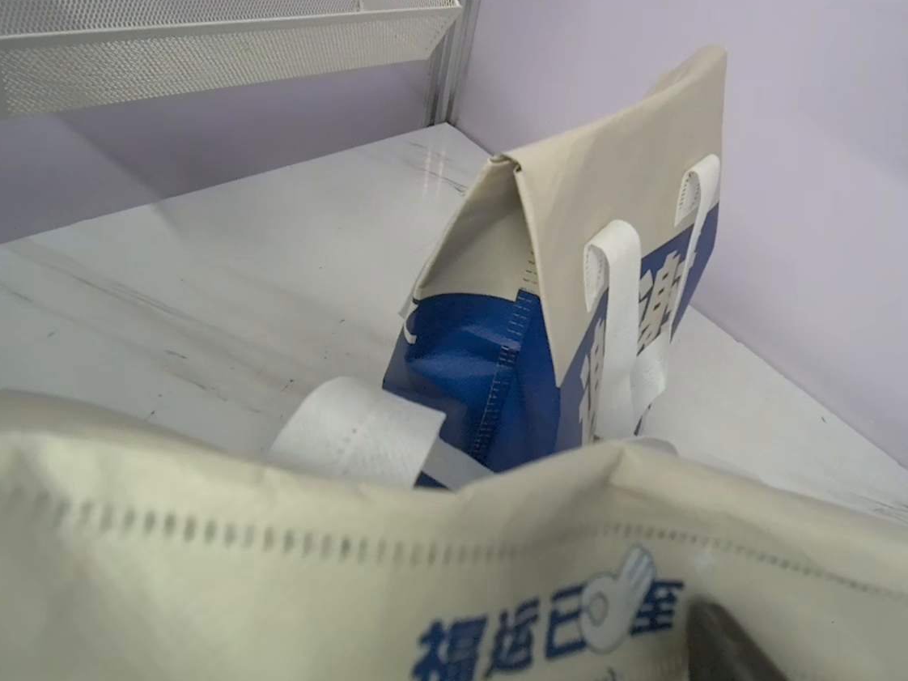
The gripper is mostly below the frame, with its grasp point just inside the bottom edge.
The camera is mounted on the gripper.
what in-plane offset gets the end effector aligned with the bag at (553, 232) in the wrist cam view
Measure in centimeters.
Go 1.5 centimetres to the right and 3.4 centimetres up.
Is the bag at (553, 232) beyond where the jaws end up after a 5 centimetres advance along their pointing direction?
yes
